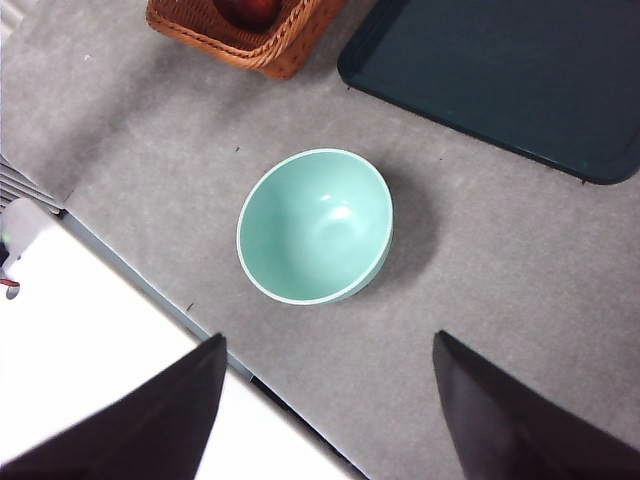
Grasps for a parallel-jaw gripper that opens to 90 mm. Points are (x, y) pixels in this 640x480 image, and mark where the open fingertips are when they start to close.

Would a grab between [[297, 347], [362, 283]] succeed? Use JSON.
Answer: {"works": false, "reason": "finger_hits_object"}

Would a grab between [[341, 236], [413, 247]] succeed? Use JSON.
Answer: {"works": true}

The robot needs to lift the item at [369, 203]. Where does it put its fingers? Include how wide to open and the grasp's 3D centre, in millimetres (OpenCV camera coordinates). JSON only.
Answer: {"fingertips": [[259, 300], [319, 240]], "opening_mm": 64, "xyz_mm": [-29, 24, 344]}

